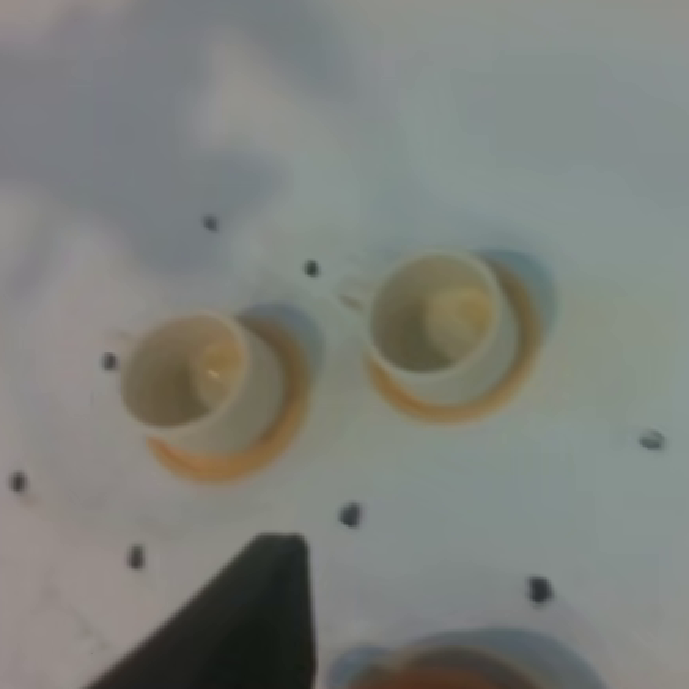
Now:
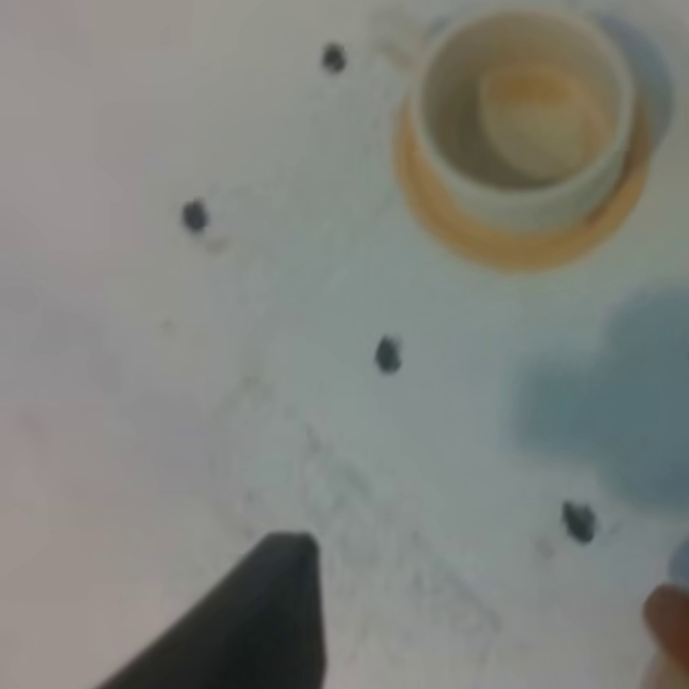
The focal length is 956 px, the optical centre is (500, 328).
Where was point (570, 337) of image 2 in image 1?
[259, 520]
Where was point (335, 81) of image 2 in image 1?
[113, 374]
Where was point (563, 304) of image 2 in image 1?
[255, 498]
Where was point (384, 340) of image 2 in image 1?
[137, 542]
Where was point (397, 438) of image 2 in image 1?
[143, 611]
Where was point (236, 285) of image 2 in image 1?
[44, 519]
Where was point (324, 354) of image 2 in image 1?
[98, 559]
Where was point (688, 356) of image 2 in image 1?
[337, 521]
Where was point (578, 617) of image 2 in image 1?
out of view
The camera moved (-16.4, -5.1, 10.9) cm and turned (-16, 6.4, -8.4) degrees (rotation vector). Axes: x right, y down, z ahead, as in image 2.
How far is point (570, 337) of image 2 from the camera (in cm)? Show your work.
Match in image 1: (259, 520)
Lens distortion: small
Without the rotation = (259, 520) rotated by (16, -6.4, 8.4) degrees = (138, 207)
Disparity in x = 138 - 570 = -432 px
Pixels from centre = 138 - 500 = -362 px
Depth = (focal length * move right - pixels from centre * move ahead) / disparity = (956 * (-16.4) - (-362) * 10.9) / (-432) = (-15678.4 - (-3945.8)) / (-432) = -11732.6 / (-432) = 27.2 cm
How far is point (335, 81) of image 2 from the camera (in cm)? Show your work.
Match in image 1: (113, 374)
Lens distortion: small
Without the rotation = (113, 374) rotated by (16, -6.4, 8.4) degrees = (-17, 27)
Disparity in x = -17 - 335 = -352 px
Pixels from centre = -17 - 500 = -517 px
Depth = (focal length * move right - pixels from centre * move ahead) / disparity = (956 * (-16.4) - (-517) * 10.9) / (-352) = (-15678.4 - (-5635.3)) / (-352) = -10043.1 / (-352) = 28.5 cm
